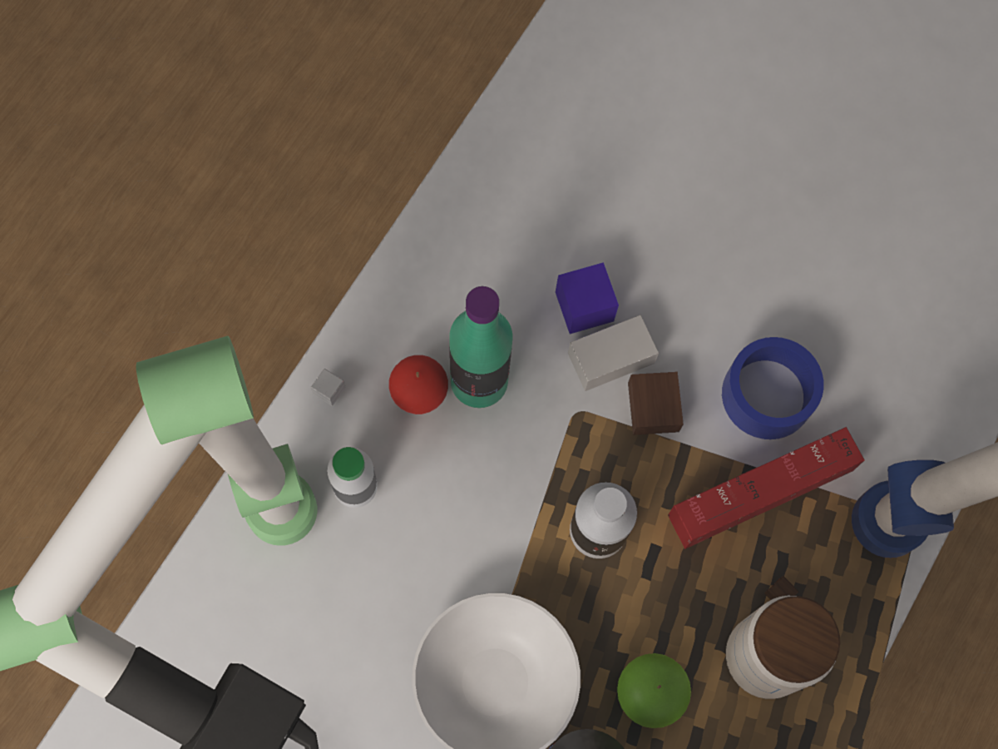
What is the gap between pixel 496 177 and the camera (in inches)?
61.21

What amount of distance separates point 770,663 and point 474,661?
29.4cm

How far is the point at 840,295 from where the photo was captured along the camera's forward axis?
1523 mm

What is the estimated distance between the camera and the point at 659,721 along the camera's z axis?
1336mm

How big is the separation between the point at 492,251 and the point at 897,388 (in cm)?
44.8

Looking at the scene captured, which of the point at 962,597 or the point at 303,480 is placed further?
the point at 962,597

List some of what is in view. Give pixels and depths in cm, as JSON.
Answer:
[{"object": "jar", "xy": [783, 647], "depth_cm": 127.0}]

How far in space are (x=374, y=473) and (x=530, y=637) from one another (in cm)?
21.9

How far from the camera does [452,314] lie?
1.505 metres

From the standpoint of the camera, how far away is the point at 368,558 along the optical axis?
4.674 ft

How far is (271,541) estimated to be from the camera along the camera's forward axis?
4.608ft

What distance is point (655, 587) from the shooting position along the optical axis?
1423 millimetres

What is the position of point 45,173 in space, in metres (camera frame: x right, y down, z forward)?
(-0.775, -0.343, 2.447)

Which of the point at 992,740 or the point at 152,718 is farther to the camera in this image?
the point at 992,740

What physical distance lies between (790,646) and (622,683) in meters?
0.170

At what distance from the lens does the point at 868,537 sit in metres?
1.412

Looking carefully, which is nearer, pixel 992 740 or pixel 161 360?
pixel 161 360

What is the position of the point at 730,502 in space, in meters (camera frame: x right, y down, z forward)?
(0.227, 0.125, 1.404)
